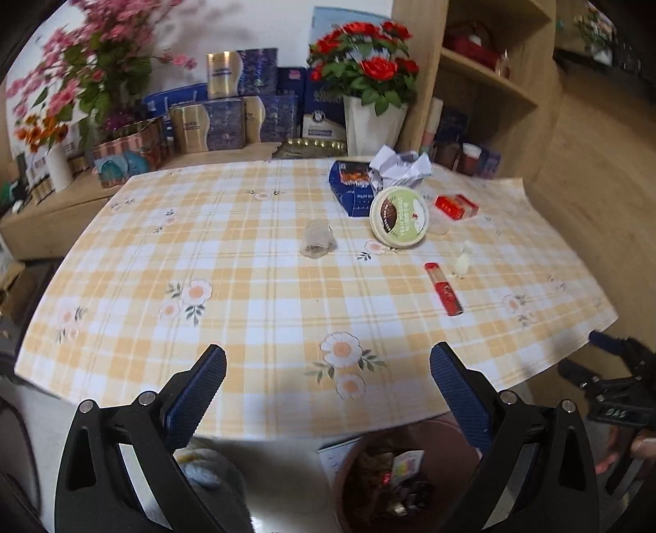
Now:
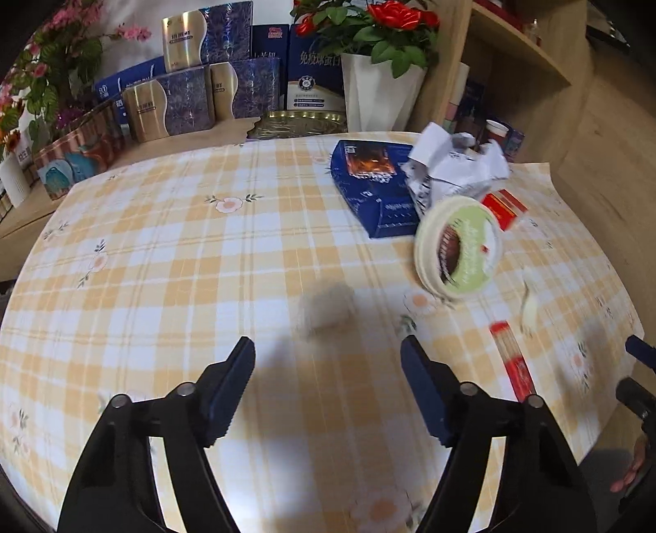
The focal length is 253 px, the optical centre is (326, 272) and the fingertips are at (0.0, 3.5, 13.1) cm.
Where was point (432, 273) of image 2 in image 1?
[379, 227]
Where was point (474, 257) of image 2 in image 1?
[407, 219]
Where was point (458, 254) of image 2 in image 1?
[395, 217]
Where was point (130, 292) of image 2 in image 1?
[198, 234]
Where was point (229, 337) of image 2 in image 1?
[262, 254]
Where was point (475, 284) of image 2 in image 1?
[410, 237]
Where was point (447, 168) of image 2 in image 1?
[393, 171]
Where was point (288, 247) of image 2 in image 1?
[299, 217]
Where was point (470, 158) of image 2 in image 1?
[409, 165]
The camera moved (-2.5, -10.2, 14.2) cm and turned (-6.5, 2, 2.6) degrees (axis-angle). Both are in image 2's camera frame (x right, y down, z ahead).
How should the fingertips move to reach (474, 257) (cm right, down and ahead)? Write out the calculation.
Same point in image 1: (407, 219)
Lens distortion: too large to triangulate
Estimated depth ≈ 18.0 cm
Right of the camera ≈ 12.0 cm
Down from the camera ≈ -1.2 cm
Offset = (right, down, depth) - fingertips = (12.0, -1.2, 18.0) - (0.0, 3.5, 13.1) = (12.0, -4.7, 4.9) cm
Between the fingers? no
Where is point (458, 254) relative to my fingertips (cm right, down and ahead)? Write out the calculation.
Same point in image 1: (395, 217)
Lens distortion: too large to triangulate
Estimated depth ≈ 17.7 cm
Right of the camera ≈ 10.3 cm
Down from the camera ≈ -1.4 cm
Offset = (right, down, depth) - fingertips = (10.3, -1.4, 17.7) - (0.0, 3.5, 13.1) = (10.3, -4.9, 4.6) cm
Between the fingers? no
